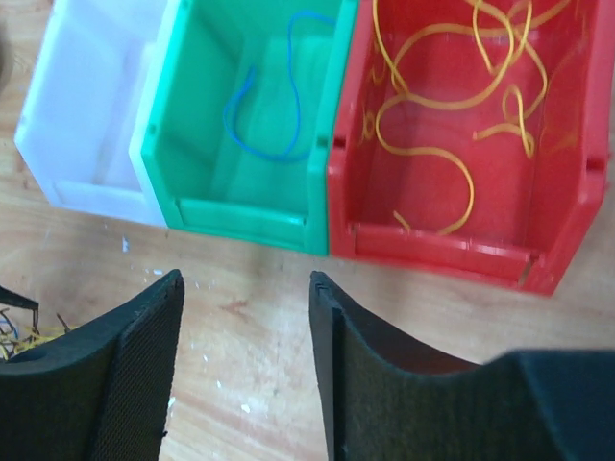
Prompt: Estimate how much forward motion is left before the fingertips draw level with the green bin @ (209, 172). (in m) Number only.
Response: 0.16

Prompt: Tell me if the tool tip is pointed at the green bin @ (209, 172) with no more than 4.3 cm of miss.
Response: no

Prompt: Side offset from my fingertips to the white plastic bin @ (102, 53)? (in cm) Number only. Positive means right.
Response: -14

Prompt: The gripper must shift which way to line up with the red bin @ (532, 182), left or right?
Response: right

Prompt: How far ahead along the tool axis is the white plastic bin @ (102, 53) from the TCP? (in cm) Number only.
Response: 27

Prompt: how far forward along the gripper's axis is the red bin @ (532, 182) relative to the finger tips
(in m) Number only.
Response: 0.10

